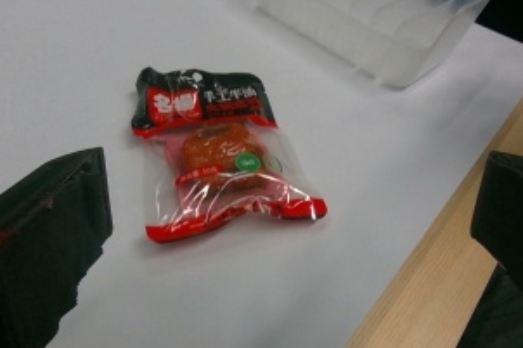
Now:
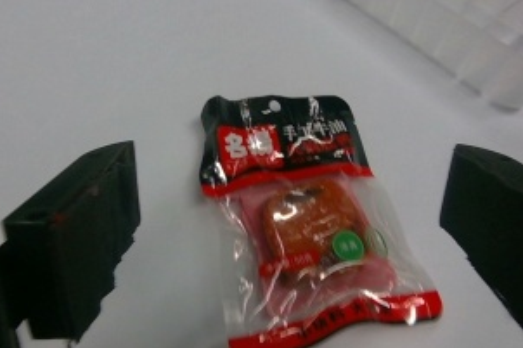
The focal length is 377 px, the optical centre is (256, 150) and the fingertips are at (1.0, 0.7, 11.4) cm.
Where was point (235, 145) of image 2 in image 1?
[163, 104]
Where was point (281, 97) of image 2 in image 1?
[203, 71]
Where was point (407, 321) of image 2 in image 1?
[297, 217]
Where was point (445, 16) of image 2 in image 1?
[339, 16]
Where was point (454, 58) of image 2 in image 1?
[350, 50]
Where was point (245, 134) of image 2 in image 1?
[171, 96]
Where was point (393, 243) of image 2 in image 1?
[289, 167]
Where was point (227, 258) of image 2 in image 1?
[151, 179]
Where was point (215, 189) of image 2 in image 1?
[144, 133]
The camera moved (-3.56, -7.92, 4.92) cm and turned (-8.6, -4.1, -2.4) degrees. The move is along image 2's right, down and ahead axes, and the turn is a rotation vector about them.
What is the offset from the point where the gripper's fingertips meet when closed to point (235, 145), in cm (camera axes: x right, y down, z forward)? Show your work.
In image 1: (163, 104)
Lens distortion: small
With the camera's turn undone = (163, 104) rotated by (8.6, 4.1, 2.4) degrees = (192, 43)
Shift in y = 43 - 145 = -102 px
Pixels from centre = 43 - 150 = -107 px
Depth = (focal length · move down - pixels from centre · move ahead) / shift = (377 · (-7.92) - (-107) · 4.92) / (-102) = (-2985.84 - (-526.44)) / (-102) = -2459.4 / (-102) = 24.1 cm
Right of the camera = (x - centre x) · depth / focal length = (235 - 256) · 24.1 / 377 = -1.3 cm
Down from the camera = (y - centre y) · depth / focal length = (145 - 150) · 24.1 / 377 = -0.3 cm
Offset = (right, down, depth) - fingertips = (-1.3, -0.3, 24.1) - (1.0, 0.7, 11.4) = (-2.3, -1.0, 12.7) cm
Between the fingers? no
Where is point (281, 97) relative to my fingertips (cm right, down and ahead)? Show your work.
In image 1: (203, 71)
Lens distortion: small
With the camera's turn undone = (203, 71) rotated by (8.6, 4.1, 2.4) degrees = (233, 9)
Shift in y = 9 - 97 = -88 px
Pixels from centre = 9 - 150 = -141 px
Depth = (focal length · move down - pixels from centre · move ahead) / shift = (377 · (-7.92) - (-141) · 4.92) / (-88) = (-2985.84 - (-693.72)) / (-88) = -2292.12 / (-88) = 26.0 cm
Right of the camera = (x - centre x) · depth / focal length = (281 - 256) · 26.0 / 377 = 1.7 cm
Down from the camera = (y - centre y) · depth / focal length = (97 - 150) · 26.0 / 377 = -3.7 cm
Offset = (right, down, depth) - fingertips = (1.7, -3.7, 26.0) - (1.0, 0.7, 11.4) = (0.7, -4.4, 14.6) cm
Between the fingers? no
